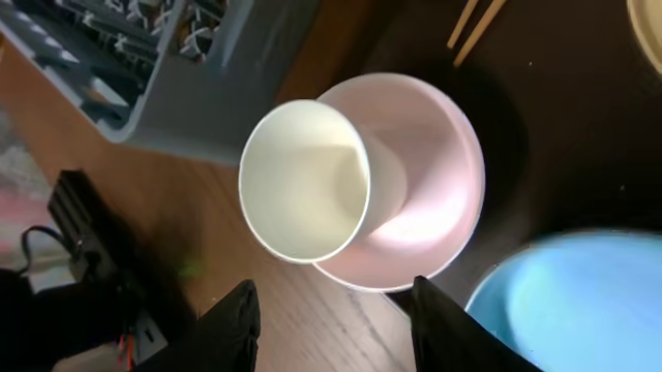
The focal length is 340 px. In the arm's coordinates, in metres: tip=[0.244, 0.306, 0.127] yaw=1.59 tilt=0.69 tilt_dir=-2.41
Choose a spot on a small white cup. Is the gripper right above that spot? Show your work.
Small white cup: at (300, 191)
Going straight down, the gripper lands at: (420, 259)
Offset right in the picture ≈ -0.063 m
Offset up in the picture ≈ 0.039 m
Picture right, in the arm's axes = (cos(yaw), sin(yaw)) = (cos(1.59), sin(1.59)) = (-0.019, 1.000)
Picture up, in the arm's axes = (-sin(yaw), cos(yaw)) = (-1.000, -0.019)
Move = offset right × picture right + offset up × picture up = -0.063 × (-0.019, 1.000) + 0.039 × (-1.000, -0.019) = (-0.038, -0.064) m
Goal = tip + move = (0.244, 0.306) + (-0.038, -0.064) = (0.206, 0.242) m
Length of the move = √((-0.038)² + (-0.064)²) = 0.074 m
Lined up (within 0.02 m)? 0.074 ≥ 0.02, so no
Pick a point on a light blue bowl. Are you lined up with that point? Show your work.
Light blue bowl: at (566, 301)
Going straight down, the gripper lands at: (420, 259)
Offset right in the picture ≈ 0.071 m
Offset up in the picture ≈ -0.019 m
Picture right, in the arm's axes = (cos(yaw), sin(yaw)) = (cos(1.59), sin(1.59)) = (-0.019, 1.000)
Picture up, in the arm's axes = (-sin(yaw), cos(yaw)) = (-1.000, -0.019)
Move = offset right × picture right + offset up × picture up = 0.071 × (-0.019, 1.000) + (-0.019) × (-1.000, -0.019) = (0.018, 0.071) m
Goal = tip + move = (0.244, 0.306) + (0.018, 0.071) = (0.262, 0.377) m
Length of the move = √(0.018² + 0.071²) = 0.073 m
Lined up (within 0.02 m)? 0.073 ≥ 0.02, so no
